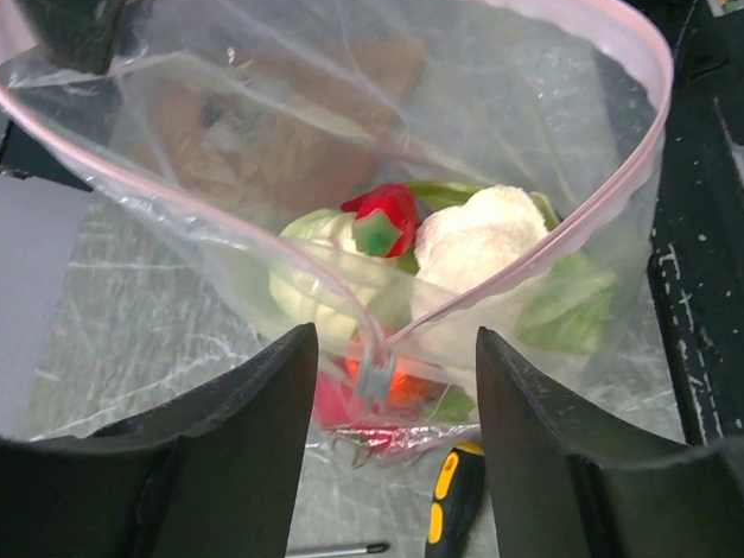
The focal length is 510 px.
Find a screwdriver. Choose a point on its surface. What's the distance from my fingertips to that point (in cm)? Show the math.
Where the fingertips would meet: at (396, 340), depth ≈ 14.9 cm
Screwdriver: at (458, 490), depth ≈ 31.2 cm
Ahead = object depth − fingertip depth = 31.2 − 14.9 = 16.3 cm
Right of the fingertips ≈ 3.1 cm
Down from the fingertips ≈ 11.1 cm
Total distance = √(ahead² + right² + down²) = √(16.3² + 3.1² + 11.1²) = 20.0 cm
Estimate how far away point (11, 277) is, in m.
0.638
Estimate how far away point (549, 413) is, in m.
0.085
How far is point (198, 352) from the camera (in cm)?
50.9
